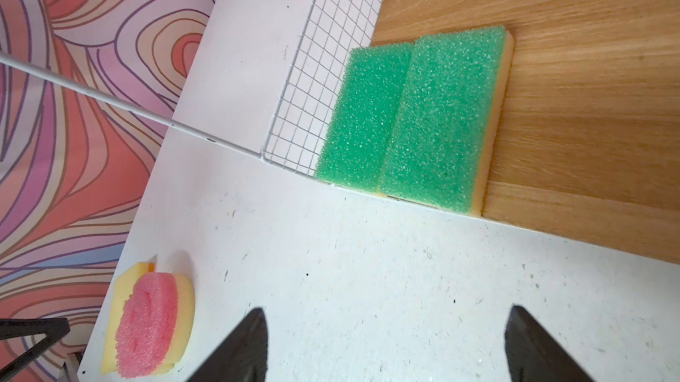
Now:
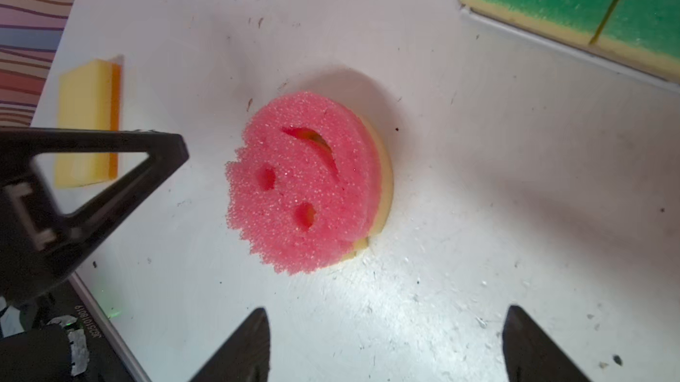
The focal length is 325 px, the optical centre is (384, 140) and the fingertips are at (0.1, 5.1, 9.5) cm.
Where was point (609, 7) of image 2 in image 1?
[377, 177]
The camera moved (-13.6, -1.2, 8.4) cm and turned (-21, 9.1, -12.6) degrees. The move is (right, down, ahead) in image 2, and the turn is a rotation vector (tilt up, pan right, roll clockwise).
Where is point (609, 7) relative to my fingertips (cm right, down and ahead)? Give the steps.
Match in image 1: (377, 177)
Lens distortion: small
With the camera's turn undone = (377, 177) rotated by (21, -9.1, 12.6) degrees = (329, 48)
Disparity in x = 329 - 609 = -280 px
Pixels from centre = 329 - 384 = -55 px
Depth = (focal length * move right - pixels from centre * move ahead) / disparity = (325 * (-13.6) - (-55) * 8.4) / (-280) = (-4420 - (-462)) / (-280) = -3958 / (-280) = 14.1 cm
Right of the camera ~ 9.8 cm
Down from the camera ~ -5.4 cm
From the fingertips = (right, down, depth) - fingertips = (9.8, -5.4, 14.1) - (0.1, 5.1, 9.5) = (9.7, -10.5, 4.6) cm
If I closed now, would that point be between the fingertips? no
